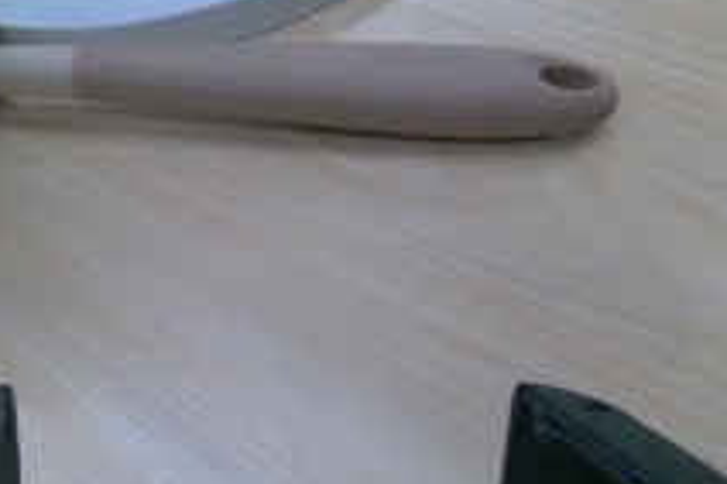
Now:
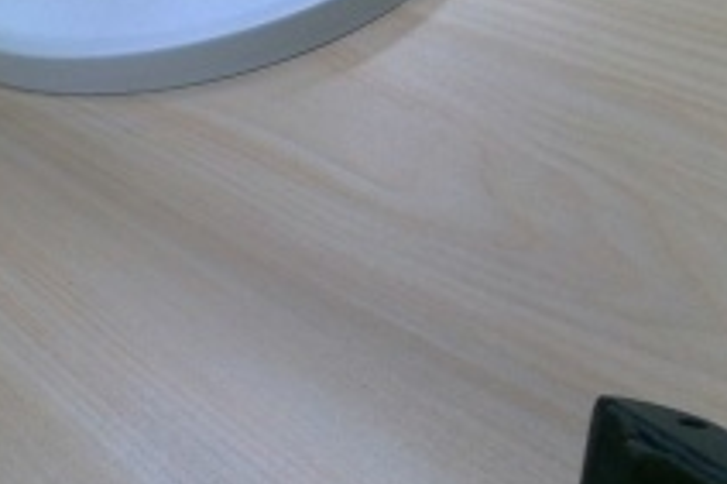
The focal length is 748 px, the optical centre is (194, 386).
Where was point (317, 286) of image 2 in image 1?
[285, 247]
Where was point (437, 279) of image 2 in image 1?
[398, 240]
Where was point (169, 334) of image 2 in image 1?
[143, 291]
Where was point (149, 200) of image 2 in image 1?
[124, 166]
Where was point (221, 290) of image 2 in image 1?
[193, 250]
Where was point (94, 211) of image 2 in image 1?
[70, 176]
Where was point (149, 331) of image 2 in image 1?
[123, 288]
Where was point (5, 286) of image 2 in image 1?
out of view
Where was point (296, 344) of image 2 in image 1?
[264, 301]
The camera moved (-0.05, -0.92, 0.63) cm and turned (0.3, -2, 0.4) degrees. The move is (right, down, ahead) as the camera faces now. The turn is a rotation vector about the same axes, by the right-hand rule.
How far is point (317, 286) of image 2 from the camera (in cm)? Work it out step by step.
Same point in image 1: (285, 247)
Lens distortion: small
Corrected for the turn = (285, 247) rotated by (-0.3, 2, -0.4) degrees = (311, 250)
Disparity in y = 250 - 286 = -36 px
Pixels from centre = 250 - 386 = -136 px
Depth = (focal length × move down - pixels from centre × move ahead) / disparity = (748 × (-0.92) - (-136) × 0.63) / (-36) = (-688.16 - (-85.68)) / (-36) = -602.48 / (-36) = 16.7 cm
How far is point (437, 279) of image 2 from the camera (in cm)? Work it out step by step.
Same point in image 1: (398, 240)
Lens distortion: small
Corrected for the turn = (398, 240) rotated by (-0.3, 2, -0.4) degrees = (425, 241)
Disparity in y = 241 - 279 = -38 px
Pixels from centre = 241 - 386 = -145 px
Depth = (focal length × move down - pixels from centre × move ahead) / disparity = (748 × (-0.92) - (-145) × 0.63) / (-38) = (-688.16 - (-91.35)) / (-38) = -596.81 / (-38) = 15.7 cm
